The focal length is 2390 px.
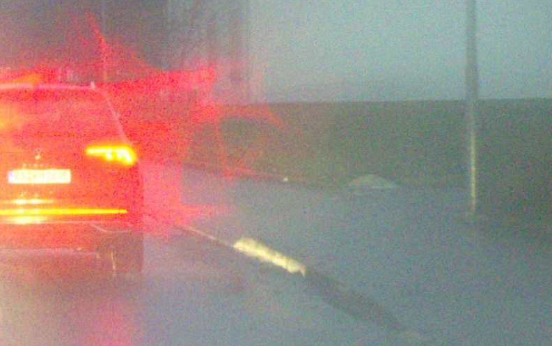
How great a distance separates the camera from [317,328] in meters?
62.2

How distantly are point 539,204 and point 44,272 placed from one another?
6.61 m

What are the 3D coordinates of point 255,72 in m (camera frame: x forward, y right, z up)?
(62.29, -0.55, 2.60)

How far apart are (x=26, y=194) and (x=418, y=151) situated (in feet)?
51.9

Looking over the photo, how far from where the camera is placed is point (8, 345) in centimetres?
1905

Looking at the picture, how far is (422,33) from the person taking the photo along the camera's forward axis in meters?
62.2

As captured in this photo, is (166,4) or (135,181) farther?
(166,4)

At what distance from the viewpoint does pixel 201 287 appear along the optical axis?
1926 centimetres

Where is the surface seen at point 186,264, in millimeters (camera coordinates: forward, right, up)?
(19194, -721, -726)

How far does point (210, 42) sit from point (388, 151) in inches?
1109

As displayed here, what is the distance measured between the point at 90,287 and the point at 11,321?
2.27ft

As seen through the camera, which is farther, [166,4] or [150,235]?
[166,4]

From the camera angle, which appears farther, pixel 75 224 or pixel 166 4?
pixel 166 4

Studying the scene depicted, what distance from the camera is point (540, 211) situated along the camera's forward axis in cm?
2377

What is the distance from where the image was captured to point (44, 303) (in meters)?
19.1

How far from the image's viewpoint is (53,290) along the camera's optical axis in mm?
19144

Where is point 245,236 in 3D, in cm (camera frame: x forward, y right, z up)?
(1927, -25, -51)

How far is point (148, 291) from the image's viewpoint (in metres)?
19.2

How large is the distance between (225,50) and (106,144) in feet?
140

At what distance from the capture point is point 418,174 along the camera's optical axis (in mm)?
34601

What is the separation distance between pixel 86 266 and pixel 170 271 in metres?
0.68
